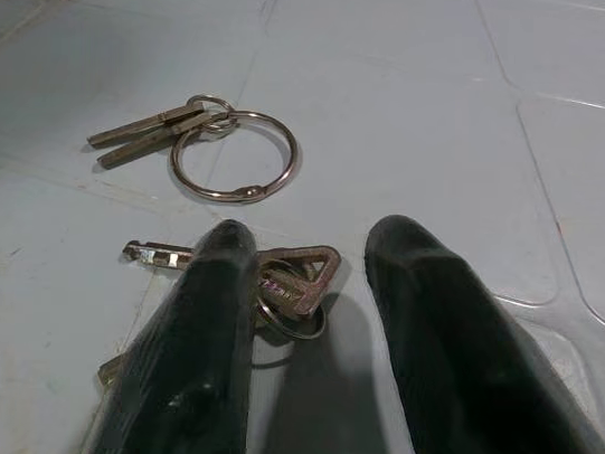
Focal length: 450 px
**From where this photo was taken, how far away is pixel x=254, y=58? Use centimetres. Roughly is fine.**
20 centimetres

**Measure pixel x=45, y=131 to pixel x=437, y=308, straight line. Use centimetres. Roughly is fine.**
15 centimetres

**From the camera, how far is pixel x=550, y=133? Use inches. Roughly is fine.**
7 inches

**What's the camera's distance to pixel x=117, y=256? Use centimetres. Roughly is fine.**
12 centimetres

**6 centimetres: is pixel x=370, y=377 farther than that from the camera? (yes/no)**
yes

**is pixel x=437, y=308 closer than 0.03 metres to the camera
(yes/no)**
no

